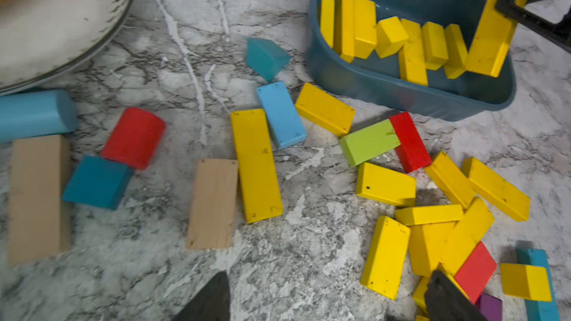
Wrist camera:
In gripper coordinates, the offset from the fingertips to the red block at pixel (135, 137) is 13.4 centimetres to the left, 0.1 centimetres up and 10.4 centimetres forward.
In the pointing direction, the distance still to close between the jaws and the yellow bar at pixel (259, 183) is 11.3 centimetres.
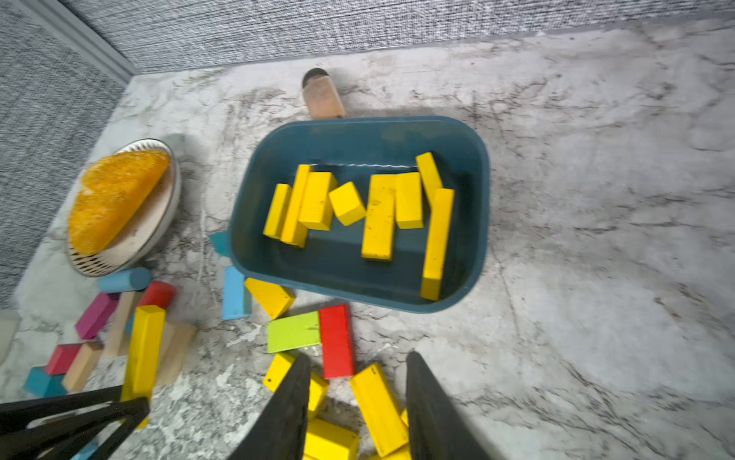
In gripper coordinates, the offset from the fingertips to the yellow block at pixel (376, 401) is 1.5 centimetres to the right, 14.4 centimetres down and 7.5 centimetres forward.
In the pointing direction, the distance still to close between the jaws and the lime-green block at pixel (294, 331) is 12.8 centimetres.
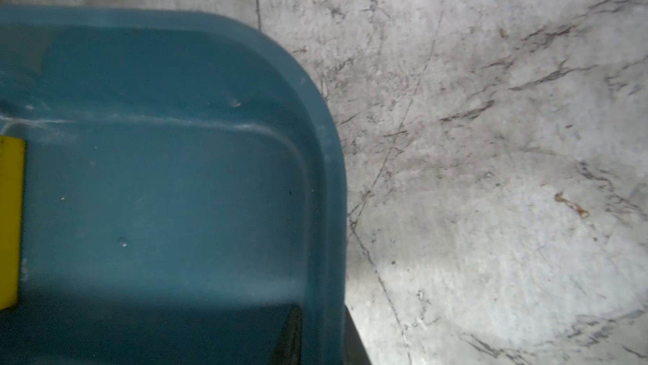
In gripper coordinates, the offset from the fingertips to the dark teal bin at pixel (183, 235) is 7.6 centimetres to the left, 0.5 centimetres up and 4.4 centimetres forward.
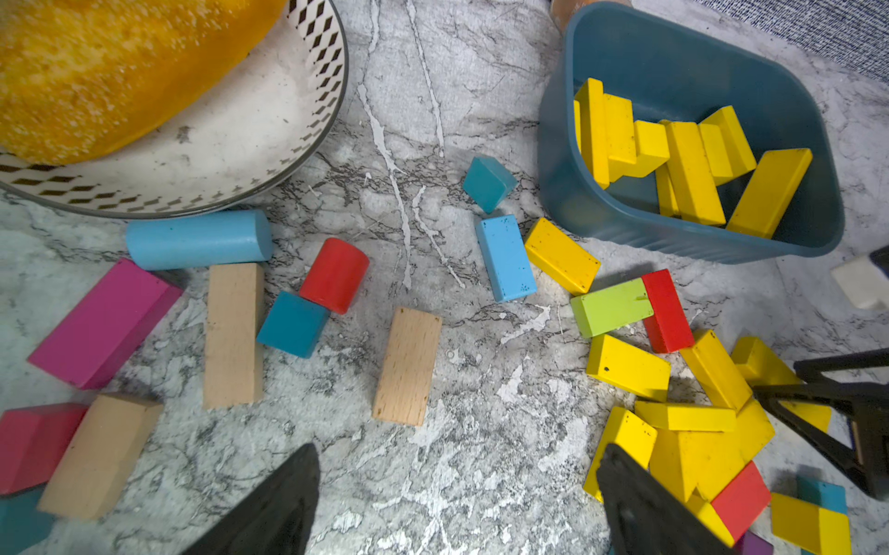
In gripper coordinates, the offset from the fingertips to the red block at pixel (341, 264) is 6.6 centimetres to the left, 1.5 centimetres up and 10.4 centimetres forward.
